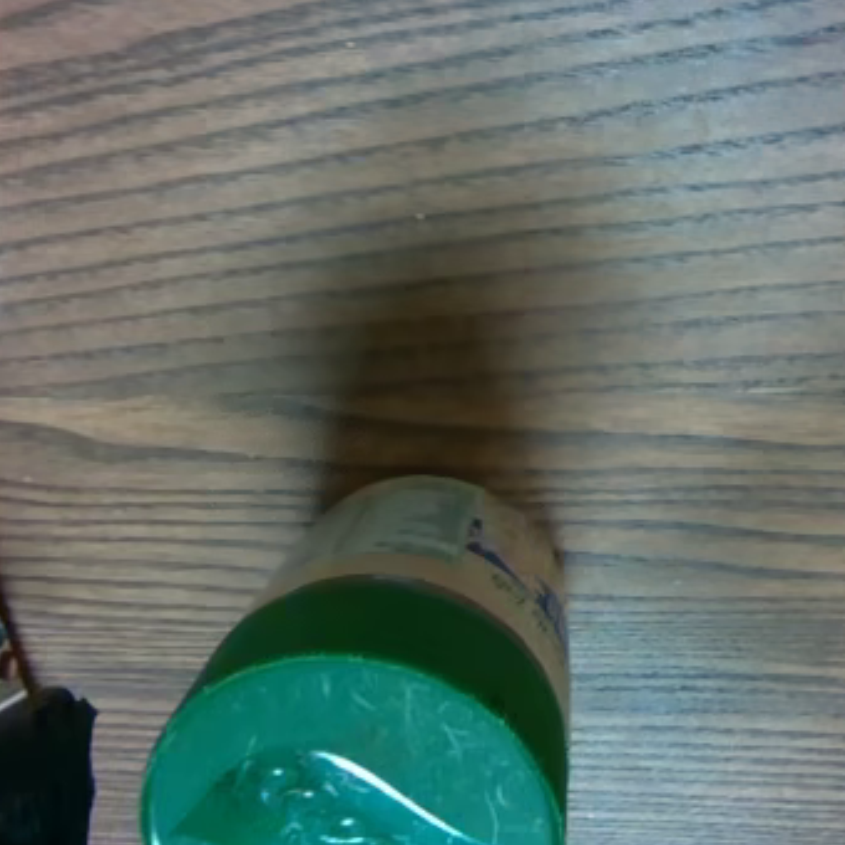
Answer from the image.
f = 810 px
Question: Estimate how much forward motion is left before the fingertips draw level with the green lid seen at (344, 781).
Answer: 1.3 cm

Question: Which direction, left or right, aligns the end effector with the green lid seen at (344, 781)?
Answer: left

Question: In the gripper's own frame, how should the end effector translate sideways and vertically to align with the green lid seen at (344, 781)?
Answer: left: 2.5 cm, then down: 2.2 cm

